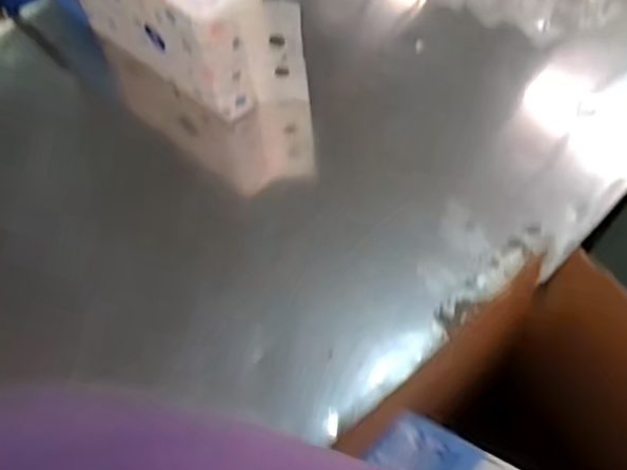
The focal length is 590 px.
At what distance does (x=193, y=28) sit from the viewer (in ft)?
1.921

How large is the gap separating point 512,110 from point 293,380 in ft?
1.378

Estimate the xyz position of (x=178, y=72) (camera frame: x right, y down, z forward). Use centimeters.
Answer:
(-14.9, -18.5, 68.7)

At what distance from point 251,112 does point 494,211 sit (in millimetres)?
306

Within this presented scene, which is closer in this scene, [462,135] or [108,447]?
[108,447]

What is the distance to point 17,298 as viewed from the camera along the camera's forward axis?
0.646 meters

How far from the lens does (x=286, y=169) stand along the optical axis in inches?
33.11

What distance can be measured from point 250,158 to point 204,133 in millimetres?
66

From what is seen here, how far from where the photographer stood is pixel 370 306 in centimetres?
59.3

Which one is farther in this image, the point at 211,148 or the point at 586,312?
the point at 211,148

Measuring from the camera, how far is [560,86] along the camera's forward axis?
0.725 m

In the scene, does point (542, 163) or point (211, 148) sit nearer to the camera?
point (542, 163)

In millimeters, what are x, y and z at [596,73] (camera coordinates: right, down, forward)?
(371, -212, 729)

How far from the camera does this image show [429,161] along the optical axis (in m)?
0.664

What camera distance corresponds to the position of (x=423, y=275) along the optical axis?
59.4 cm

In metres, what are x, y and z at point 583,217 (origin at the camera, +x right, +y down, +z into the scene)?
(0.303, -0.020, 0.634)

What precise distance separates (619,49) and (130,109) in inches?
26.53

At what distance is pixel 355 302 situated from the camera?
1.960ft

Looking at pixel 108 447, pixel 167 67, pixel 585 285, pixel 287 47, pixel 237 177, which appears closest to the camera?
pixel 108 447

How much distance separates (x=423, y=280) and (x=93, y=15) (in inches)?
20.01

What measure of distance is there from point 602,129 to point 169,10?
0.513m

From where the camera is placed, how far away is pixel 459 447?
0.393 metres

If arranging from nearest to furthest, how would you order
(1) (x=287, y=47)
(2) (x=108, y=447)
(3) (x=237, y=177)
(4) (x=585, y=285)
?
(2) (x=108, y=447), (4) (x=585, y=285), (1) (x=287, y=47), (3) (x=237, y=177)
